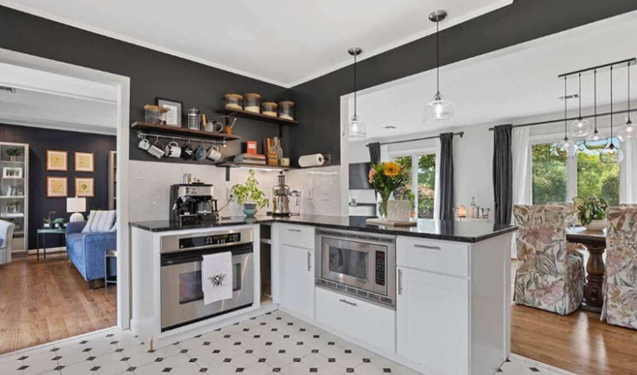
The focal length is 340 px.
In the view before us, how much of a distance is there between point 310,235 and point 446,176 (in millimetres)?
4709

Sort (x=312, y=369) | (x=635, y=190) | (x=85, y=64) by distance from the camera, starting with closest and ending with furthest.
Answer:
(x=312, y=369) < (x=85, y=64) < (x=635, y=190)

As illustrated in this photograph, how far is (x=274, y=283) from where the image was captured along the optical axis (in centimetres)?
328

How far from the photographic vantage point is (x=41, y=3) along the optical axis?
238cm

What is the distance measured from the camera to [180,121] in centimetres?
329

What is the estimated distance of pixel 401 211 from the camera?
268cm

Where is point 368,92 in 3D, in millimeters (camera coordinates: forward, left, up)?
(3410, -512, 967)

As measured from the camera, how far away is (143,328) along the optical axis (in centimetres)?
269

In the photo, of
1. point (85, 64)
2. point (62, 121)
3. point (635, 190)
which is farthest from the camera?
point (62, 121)

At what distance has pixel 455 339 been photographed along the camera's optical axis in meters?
1.96

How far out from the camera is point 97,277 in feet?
13.6

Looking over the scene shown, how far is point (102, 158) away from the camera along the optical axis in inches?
276

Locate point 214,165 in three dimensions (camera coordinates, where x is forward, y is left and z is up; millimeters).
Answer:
(3539, 1092, 236)

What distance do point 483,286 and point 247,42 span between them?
2693mm

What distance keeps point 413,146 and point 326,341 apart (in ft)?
18.6

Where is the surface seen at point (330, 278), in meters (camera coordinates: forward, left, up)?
(2.74, -0.10, -0.74)

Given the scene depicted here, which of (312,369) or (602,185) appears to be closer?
(312,369)

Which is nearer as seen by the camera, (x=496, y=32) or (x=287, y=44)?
(x=496, y=32)

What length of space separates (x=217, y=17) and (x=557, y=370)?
3.47 meters

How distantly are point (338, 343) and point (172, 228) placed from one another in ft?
5.10

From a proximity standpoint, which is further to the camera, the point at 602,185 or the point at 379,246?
the point at 602,185

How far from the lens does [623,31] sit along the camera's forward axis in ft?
8.93

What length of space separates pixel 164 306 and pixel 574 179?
6195 mm
